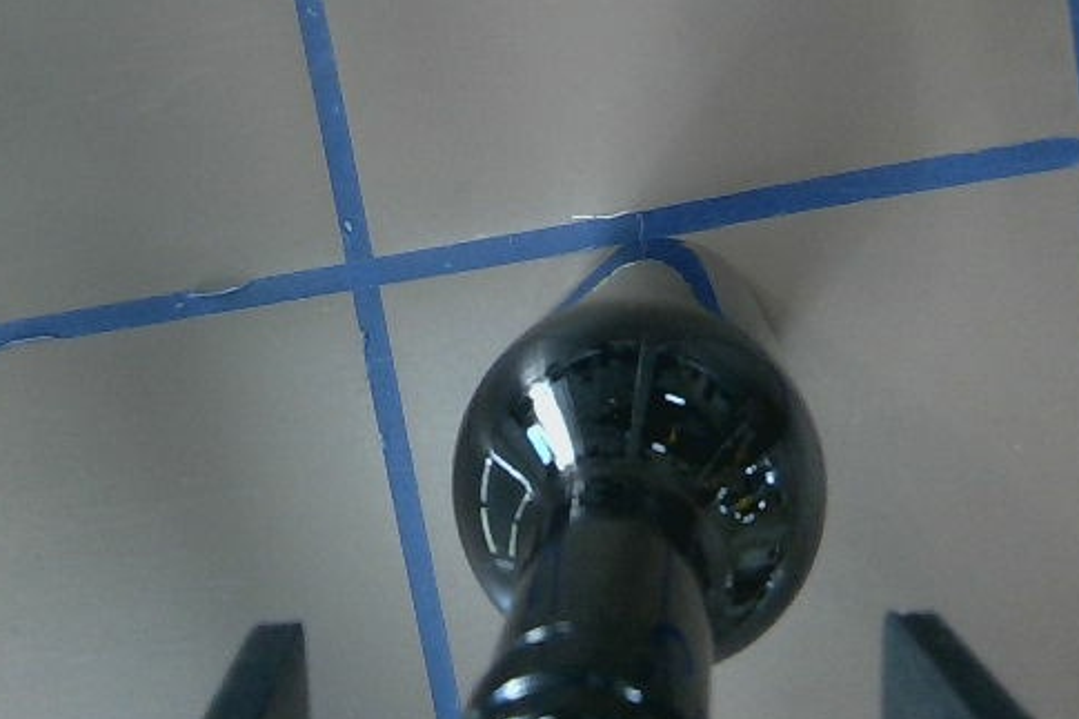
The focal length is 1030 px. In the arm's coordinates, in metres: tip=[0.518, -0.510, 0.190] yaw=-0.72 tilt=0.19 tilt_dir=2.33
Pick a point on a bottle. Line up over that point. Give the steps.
Bottle: pixel (641, 468)
Spot straight below the gripper: (657, 396)
Error right in the image: about 0.007 m
Error up in the image: about 0.026 m (measured parallel to the ground, though from here the point appears below the landing spot)
Image right, in the arm's axes = (cos(yaw), sin(yaw)) = (cos(-0.72), sin(-0.72)) = (0.752, -0.659)
Image up, in the arm's axes = (-sin(yaw), cos(yaw)) = (0.659, 0.752)
Move = error right * image right + error up * image up = 0.007 * (0.752, -0.659) + 0.026 * (0.659, 0.752) = (0.022, 0.015) m
Goal = tip + move = (0.518, -0.510) + (0.022, 0.015) = (0.540, -0.495) m
Length of the move = sqrt(0.022^2 + 0.015^2) = 0.027 m
Lined up before moving (within 0.02 m)? 0.027 >= 0.02, so no
